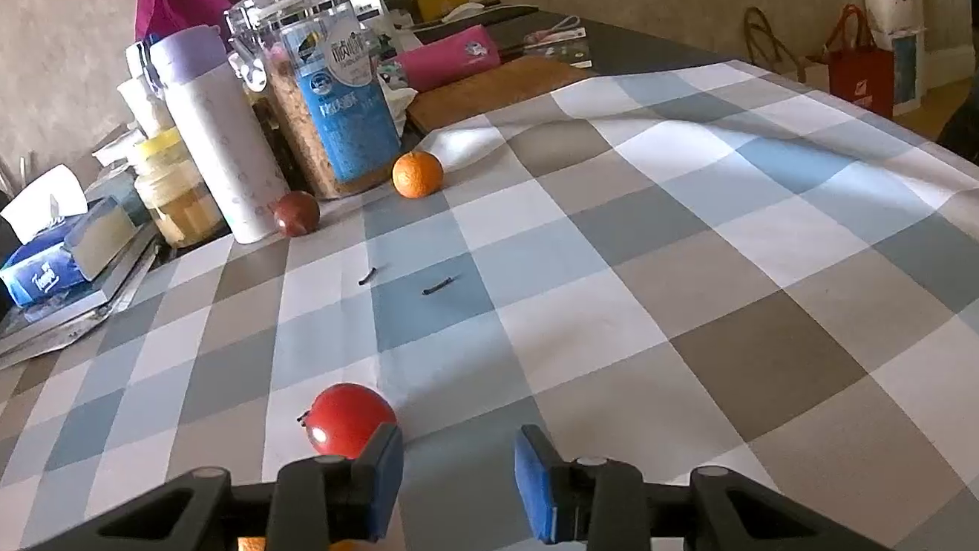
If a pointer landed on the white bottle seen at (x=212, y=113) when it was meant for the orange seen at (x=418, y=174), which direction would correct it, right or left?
Right.
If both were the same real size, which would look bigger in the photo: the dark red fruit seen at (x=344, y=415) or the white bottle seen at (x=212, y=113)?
The dark red fruit.
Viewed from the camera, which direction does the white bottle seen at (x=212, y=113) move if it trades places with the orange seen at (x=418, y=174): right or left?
Right.
